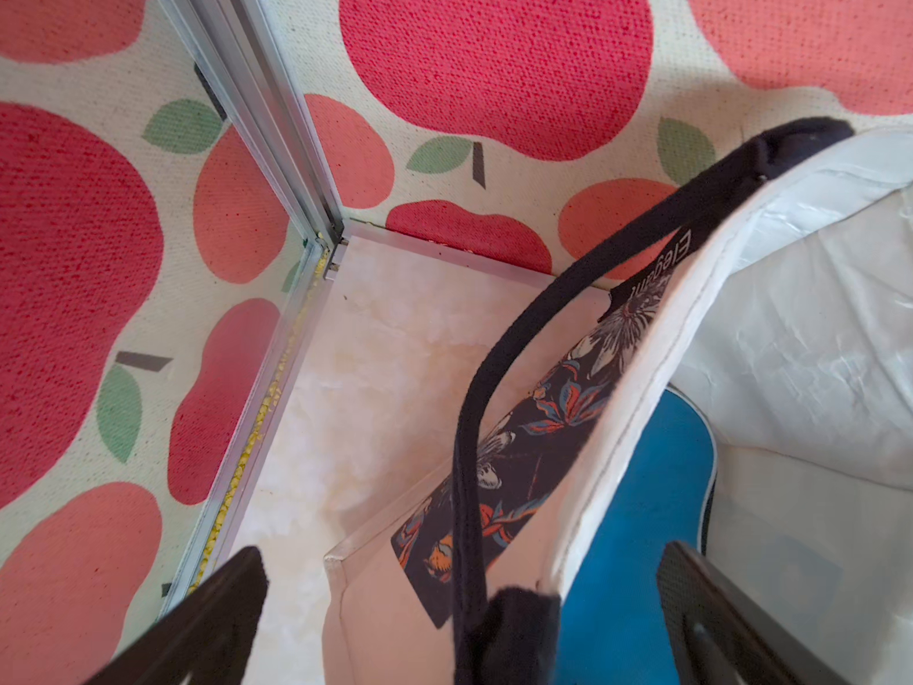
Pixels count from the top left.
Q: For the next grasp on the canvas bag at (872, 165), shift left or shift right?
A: right
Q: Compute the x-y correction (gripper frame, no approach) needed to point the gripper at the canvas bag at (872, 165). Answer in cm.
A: right 16.2 and up 7.7
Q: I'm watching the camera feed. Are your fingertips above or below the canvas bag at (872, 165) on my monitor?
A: below
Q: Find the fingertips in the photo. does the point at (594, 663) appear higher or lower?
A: lower
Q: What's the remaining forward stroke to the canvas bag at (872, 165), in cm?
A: 10.2
